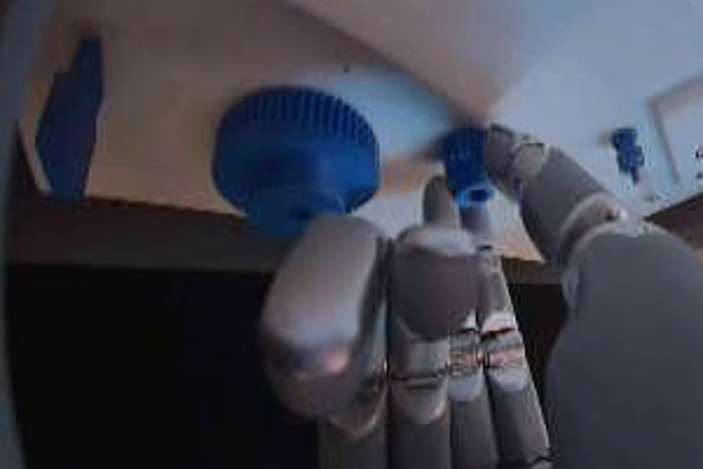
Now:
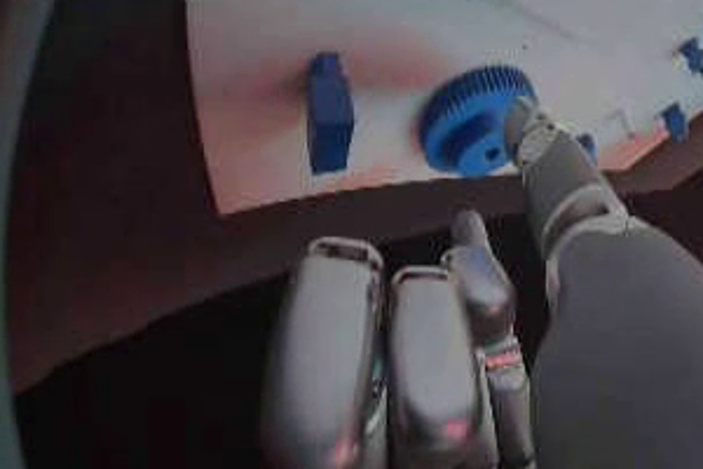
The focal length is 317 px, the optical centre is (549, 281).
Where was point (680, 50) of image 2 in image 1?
[611, 139]
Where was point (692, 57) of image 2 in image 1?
[623, 153]
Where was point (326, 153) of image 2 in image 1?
moved
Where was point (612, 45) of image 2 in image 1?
[510, 106]
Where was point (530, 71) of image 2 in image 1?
[384, 113]
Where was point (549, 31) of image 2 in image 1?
[403, 59]
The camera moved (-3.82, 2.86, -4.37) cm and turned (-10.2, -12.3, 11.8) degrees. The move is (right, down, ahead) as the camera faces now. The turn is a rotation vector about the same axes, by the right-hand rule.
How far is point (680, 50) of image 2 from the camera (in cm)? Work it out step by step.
Same point in image 1: (611, 139)
Lens distortion: too large to triangulate
Depth by eye ≈ 17.7 cm
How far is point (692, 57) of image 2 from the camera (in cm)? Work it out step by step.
Same point in image 1: (623, 153)
Lens distortion: too large to triangulate
Depth by eye ≈ 17.3 cm
